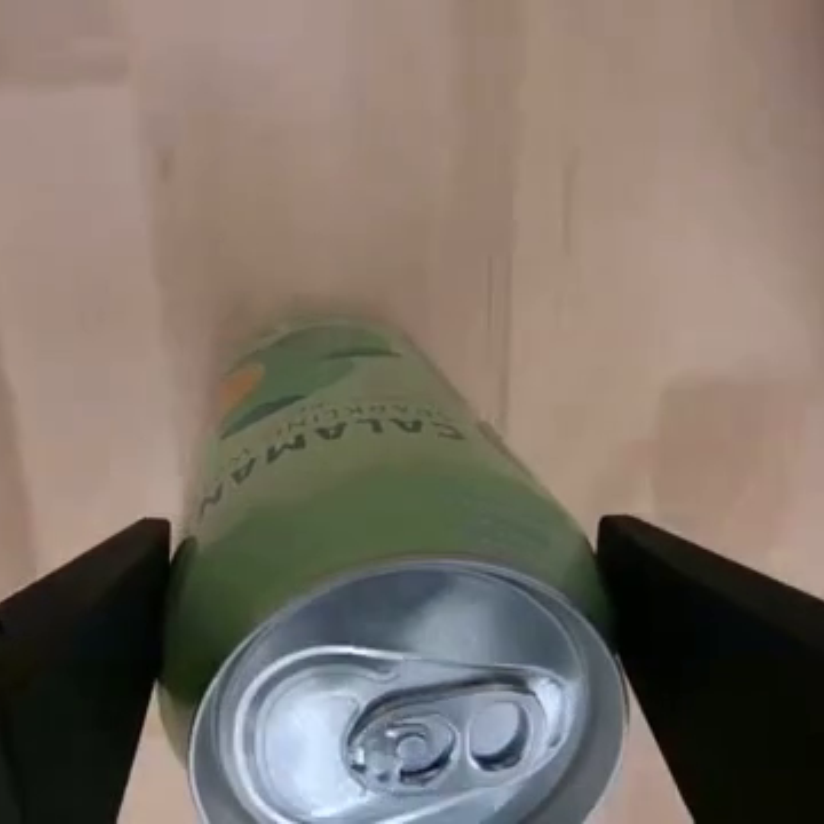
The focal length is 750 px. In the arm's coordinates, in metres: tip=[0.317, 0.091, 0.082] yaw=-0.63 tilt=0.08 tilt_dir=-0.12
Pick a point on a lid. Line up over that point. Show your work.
Lid: at (397, 710)
Going straight down, the gripper lands at: (400, 542)
Gap right in the picture ≈ -0.004 m
Gap up in the picture ≈ -0.009 m
Picture right, in the arm's axes = (cos(yaw), sin(yaw)) = (cos(-0.63), sin(-0.63)) = (0.808, -0.589)
Picture up, in the arm's axes = (-sin(yaw), cos(yaw)) = (0.589, 0.808)
Move = gap right × picture right + gap up × picture up = -0.004 × (0.808, -0.589) + (-0.009) × (0.589, 0.808) = (-0.009, -0.005) m
Goal = tip + move = (0.317, 0.091) + (-0.009, -0.005) = (0.308, 0.086) m
Distance to move = √((-0.009)² + (-0.005)²) = 0.010 m
Already lined up (within 0.02 m)? 0.010 < 0.02, so yes
